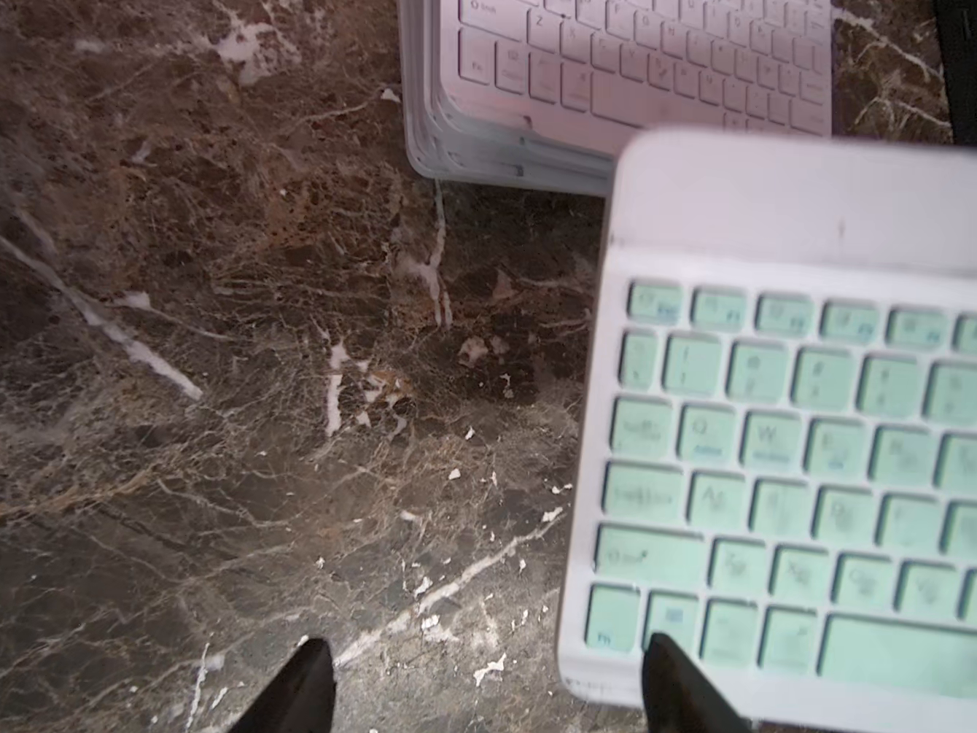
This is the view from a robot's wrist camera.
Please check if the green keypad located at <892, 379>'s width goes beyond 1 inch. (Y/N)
N.
